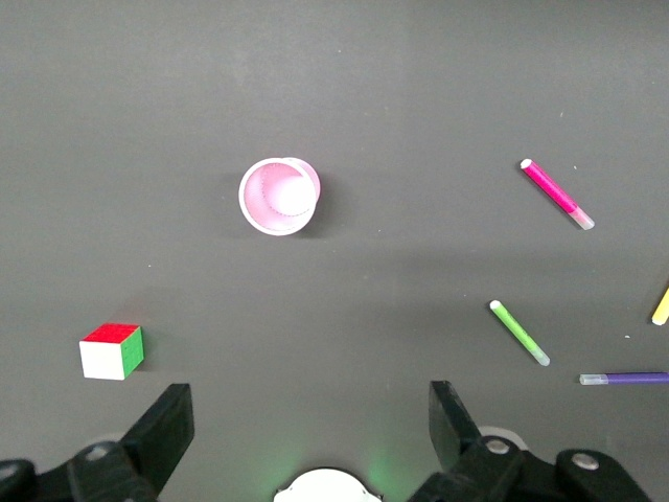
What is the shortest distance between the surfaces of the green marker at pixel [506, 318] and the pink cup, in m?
0.285 m
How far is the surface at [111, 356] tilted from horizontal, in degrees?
2°
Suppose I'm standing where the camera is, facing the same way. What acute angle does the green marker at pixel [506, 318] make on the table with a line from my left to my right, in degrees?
46°
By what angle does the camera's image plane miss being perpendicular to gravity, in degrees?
15°
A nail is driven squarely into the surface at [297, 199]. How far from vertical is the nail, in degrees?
0°
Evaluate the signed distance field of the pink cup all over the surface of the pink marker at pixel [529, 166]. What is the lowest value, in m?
0.266 m
